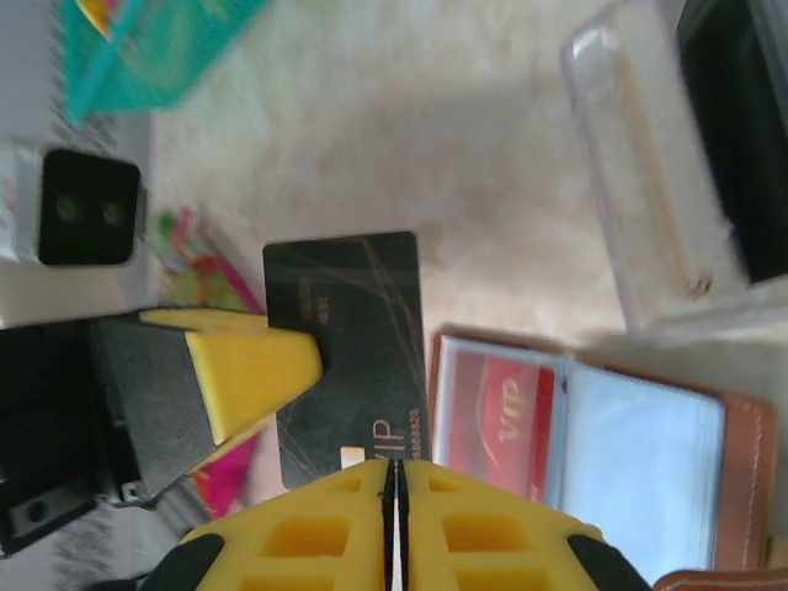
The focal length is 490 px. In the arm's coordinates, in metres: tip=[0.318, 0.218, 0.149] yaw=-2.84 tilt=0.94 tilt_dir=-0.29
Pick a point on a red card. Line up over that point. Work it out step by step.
Red card: pixel (505, 411)
Spot straight below the gripper: (642, 404)
Gap right in the picture ≈ -0.065 m
Gap up in the picture ≈ -0.014 m
Picture right, in the arm's axes = (cos(yaw), sin(yaw)) = (cos(-2.84), sin(-2.84)) = (-0.955, -0.297)
Picture up, in the arm's axes = (-sin(yaw), cos(yaw)) = (0.297, -0.955)
Move = gap right * picture right + gap up * picture up = -0.065 * (-0.955, -0.297) + (-0.014) * (0.297, -0.955) = (0.058, 0.033) m
Goal = tip + move = (0.318, 0.218) + (0.058, 0.033) = (0.376, 0.251) m
Distance to move = sqrt(0.058^2 + 0.033^2) = 0.067 m
Lined up before the move (within 0.02 m)? 0.067 >= 0.02, so no
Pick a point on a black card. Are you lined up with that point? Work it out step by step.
Black card: pixel (351, 333)
Spot straight below the gripper: (642, 404)
Gap right in the picture ≈ -0.056 m
Gap up in the picture ≈ 0.026 m
Picture right, in the arm's axes = (cos(yaw), sin(yaw)) = (cos(-2.84), sin(-2.84)) = (-0.955, -0.297)
Picture up, in the arm's axes = (-sin(yaw), cos(yaw)) = (0.297, -0.955)
Move = gap right * picture right + gap up * picture up = -0.056 * (-0.955, -0.297) + 0.026 * (0.297, -0.955) = (0.061, -0.008) m
Goal = tip + move = (0.318, 0.218) + (0.061, -0.008) = (0.379, 0.210) m
Distance to move = sqrt(0.061^2 + (-0.008)^2) = 0.062 m
Lined up (within 0.02 m)? 0.062 >= 0.02, so no
